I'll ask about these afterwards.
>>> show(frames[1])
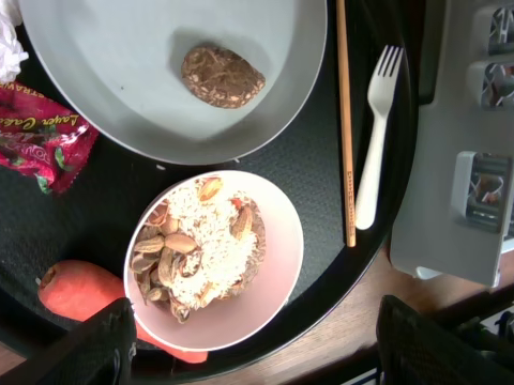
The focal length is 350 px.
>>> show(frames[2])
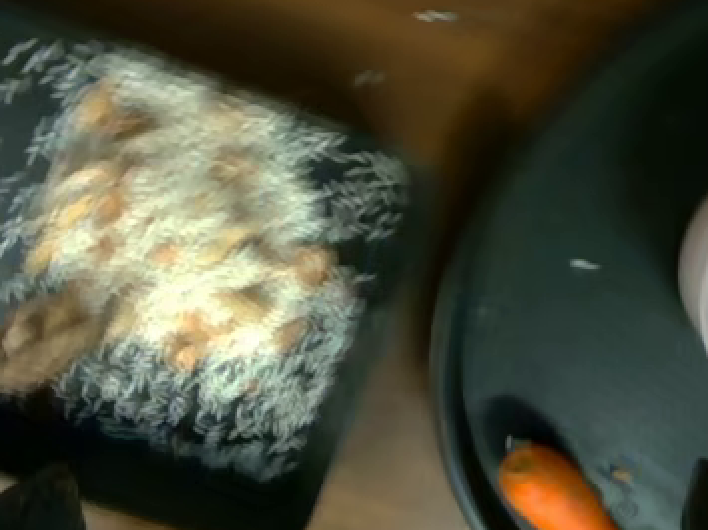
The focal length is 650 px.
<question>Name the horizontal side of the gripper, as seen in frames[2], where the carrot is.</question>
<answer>right</answer>
